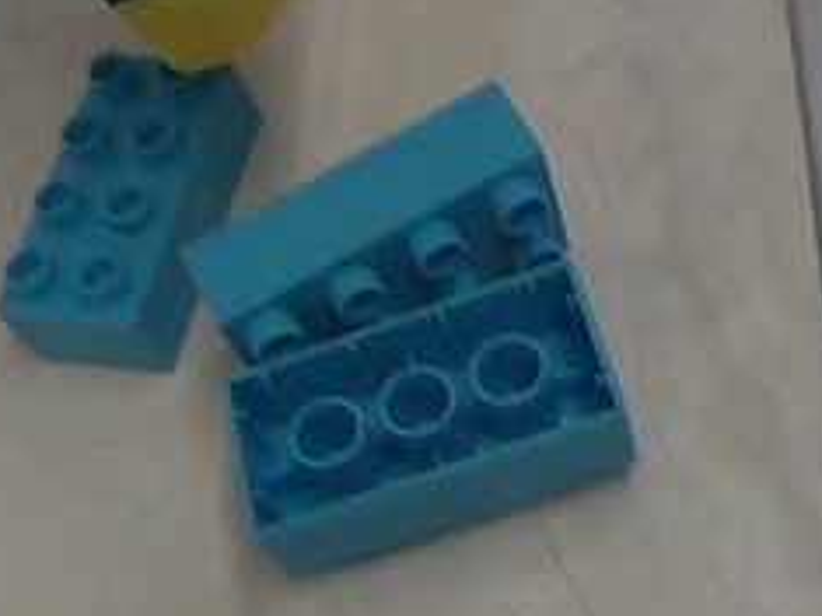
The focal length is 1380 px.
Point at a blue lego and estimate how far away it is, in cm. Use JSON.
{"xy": [155, 145], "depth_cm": 26.7}
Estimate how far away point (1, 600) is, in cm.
25.6
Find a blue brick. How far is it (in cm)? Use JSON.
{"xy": [459, 414], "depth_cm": 22.8}
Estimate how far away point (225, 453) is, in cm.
25.9
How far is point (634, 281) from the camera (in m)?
0.25
